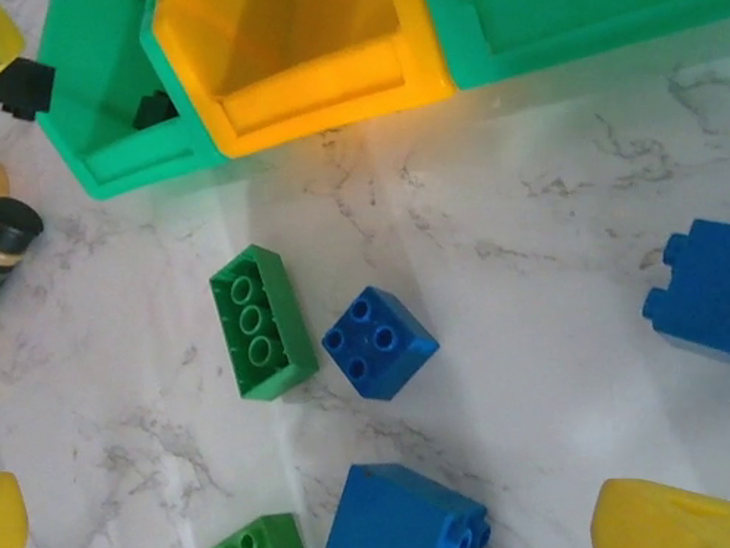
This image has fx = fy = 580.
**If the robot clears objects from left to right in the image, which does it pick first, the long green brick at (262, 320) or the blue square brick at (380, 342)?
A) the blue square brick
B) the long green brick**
B

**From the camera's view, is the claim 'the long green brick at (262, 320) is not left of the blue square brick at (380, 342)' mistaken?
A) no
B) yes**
B

